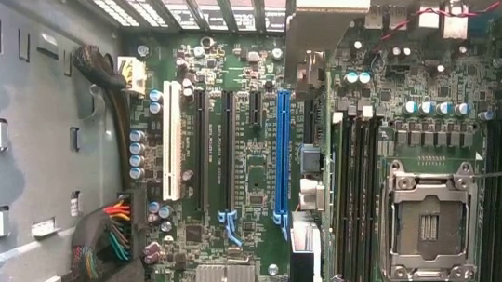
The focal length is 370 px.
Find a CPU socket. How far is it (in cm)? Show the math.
Position in the image: (428, 209)
Edges: (426, 281), (428, 174)
Size in pixels = sqrt((428 - 426)^2 + (281 - 174)^2) = 107 px
Real size: about 8.4 cm
Depth = focal length * real size / size in pixels = 370 * 8.4 / 107 = 29.0 cm
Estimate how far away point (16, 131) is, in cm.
16.8
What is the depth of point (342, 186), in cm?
27.9
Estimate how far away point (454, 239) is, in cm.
28.7
